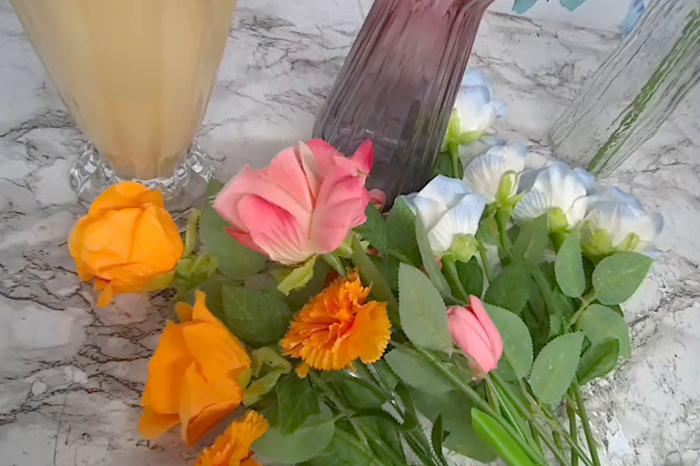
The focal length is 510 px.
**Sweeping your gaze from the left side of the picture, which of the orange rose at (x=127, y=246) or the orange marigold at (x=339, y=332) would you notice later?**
the orange marigold

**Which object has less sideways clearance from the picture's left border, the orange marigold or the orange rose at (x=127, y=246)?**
the orange rose

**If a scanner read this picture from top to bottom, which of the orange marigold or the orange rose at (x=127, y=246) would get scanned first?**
the orange rose

